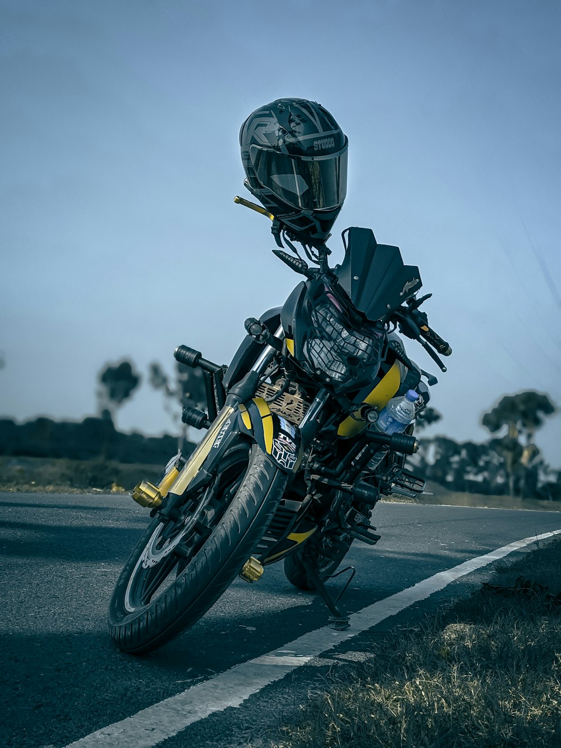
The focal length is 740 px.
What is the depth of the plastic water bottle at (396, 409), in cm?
350.2
